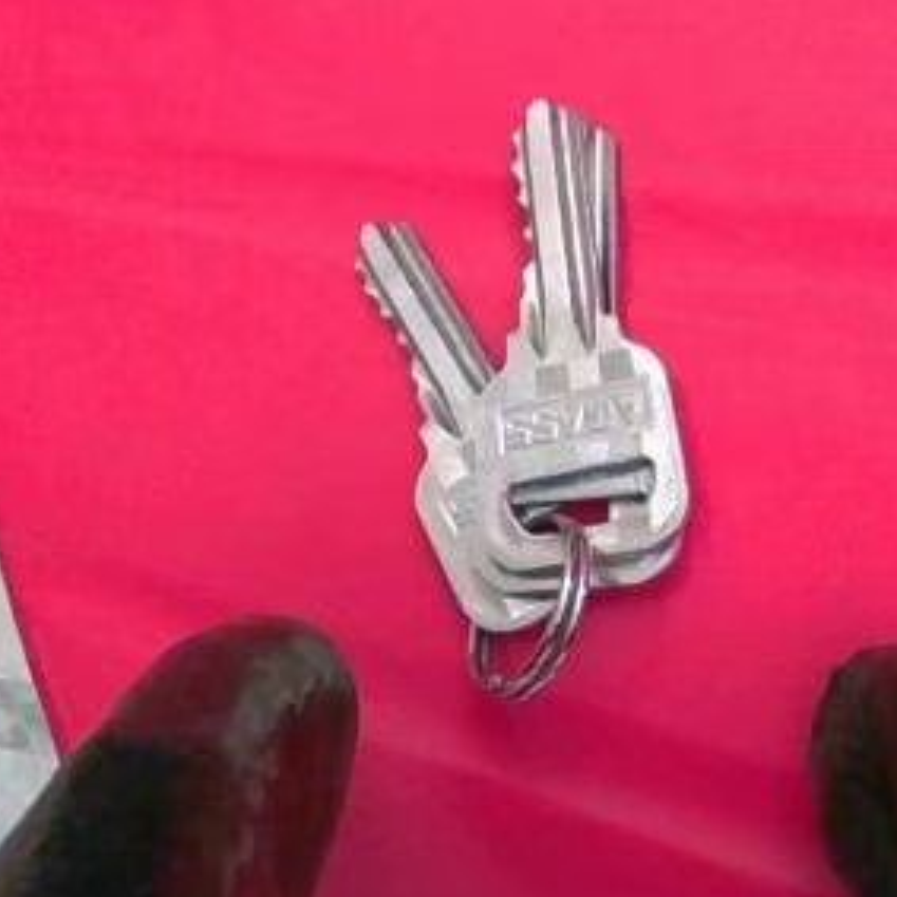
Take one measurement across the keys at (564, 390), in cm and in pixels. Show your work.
True size ≈ 2.5 cm
Endpoints: (422, 424), (663, 367)
Apparent size = √((663 - 422)² + (424 - 367)²) = 248 px
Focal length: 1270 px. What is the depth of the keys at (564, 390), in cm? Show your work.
Depth = focal length × true size / apparent size = 1270 × 2.5 / 248 = 12.8 cm
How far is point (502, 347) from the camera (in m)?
0.128
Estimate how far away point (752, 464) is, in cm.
11.7
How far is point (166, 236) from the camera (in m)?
0.152
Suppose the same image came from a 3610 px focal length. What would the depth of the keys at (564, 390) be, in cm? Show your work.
Depth = focal length × true size / apparent size = 3610 × 2.5 / 248 = 36.4 cm
